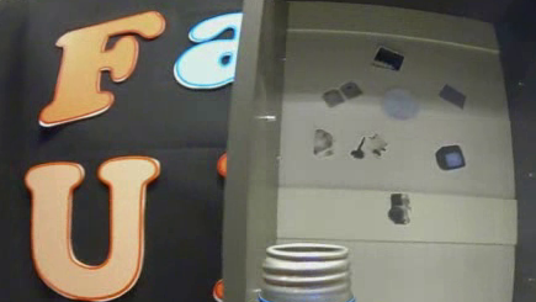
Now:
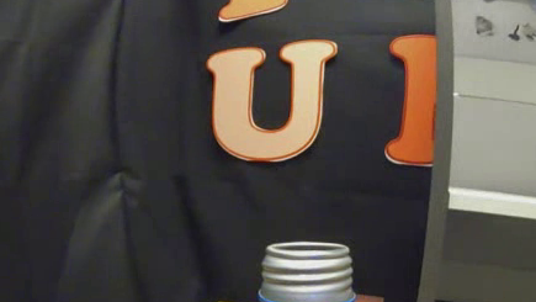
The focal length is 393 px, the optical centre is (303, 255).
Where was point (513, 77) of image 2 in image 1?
[352, 204]
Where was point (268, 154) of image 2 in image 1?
[90, 293]
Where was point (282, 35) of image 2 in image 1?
[103, 147]
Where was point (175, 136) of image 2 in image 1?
[0, 258]
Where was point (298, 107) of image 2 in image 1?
[119, 240]
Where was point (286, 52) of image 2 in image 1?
[105, 171]
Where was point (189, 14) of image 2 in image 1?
[13, 112]
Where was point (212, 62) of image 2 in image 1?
[30, 178]
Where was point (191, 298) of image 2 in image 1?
out of view
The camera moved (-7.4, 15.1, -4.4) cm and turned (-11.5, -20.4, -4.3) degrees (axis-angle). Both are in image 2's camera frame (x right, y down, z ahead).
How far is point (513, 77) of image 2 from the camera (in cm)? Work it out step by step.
In image 1: (352, 204)
Lens distortion: too large to triangulate
Depth by eye ≈ 48.4 cm
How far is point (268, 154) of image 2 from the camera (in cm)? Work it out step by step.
In image 1: (90, 293)
Lens distortion: too large to triangulate
Depth by eye ≈ 80.0 cm
